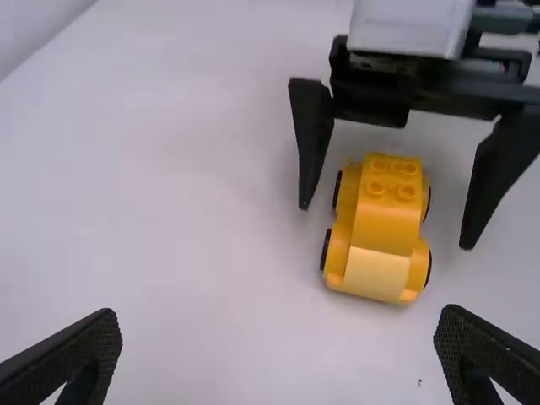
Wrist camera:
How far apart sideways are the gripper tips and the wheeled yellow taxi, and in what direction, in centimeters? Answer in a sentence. The lateral shift required before the jaws line up with the wheeled yellow taxi is 5.6cm right.
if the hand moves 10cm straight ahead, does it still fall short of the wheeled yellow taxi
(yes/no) No
